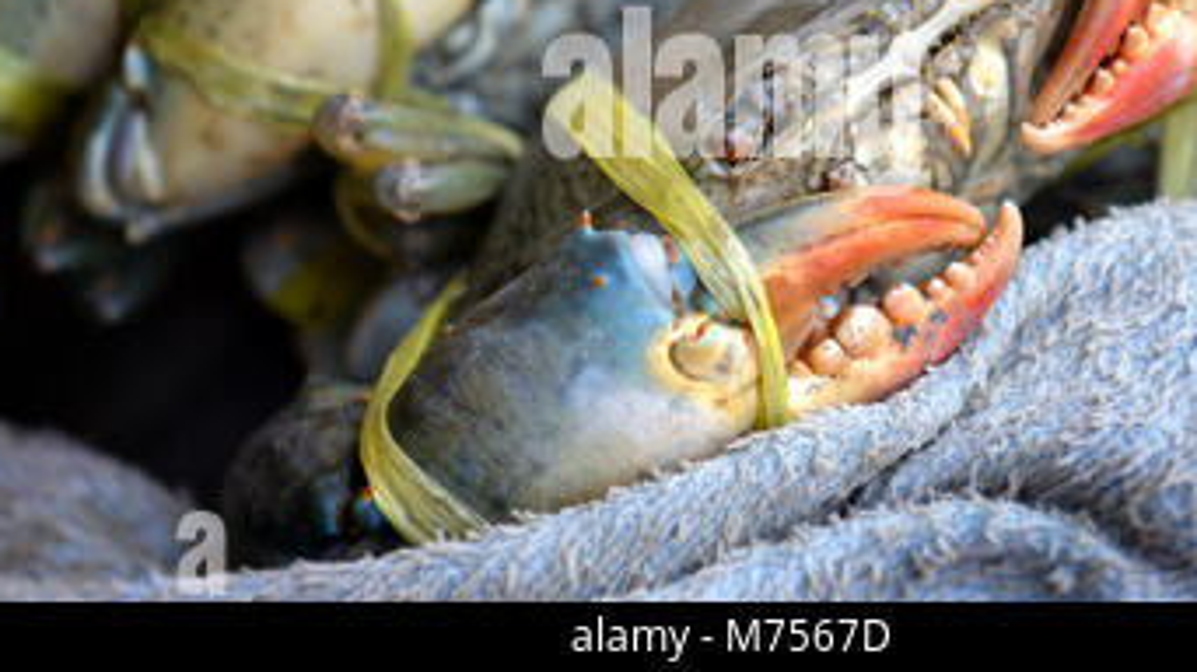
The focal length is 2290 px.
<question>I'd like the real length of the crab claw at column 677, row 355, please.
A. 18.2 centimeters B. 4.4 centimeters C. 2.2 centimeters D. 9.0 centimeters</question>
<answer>D</answer>
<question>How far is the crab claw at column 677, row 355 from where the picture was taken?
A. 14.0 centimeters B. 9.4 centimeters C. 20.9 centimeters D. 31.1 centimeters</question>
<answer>D</answer>
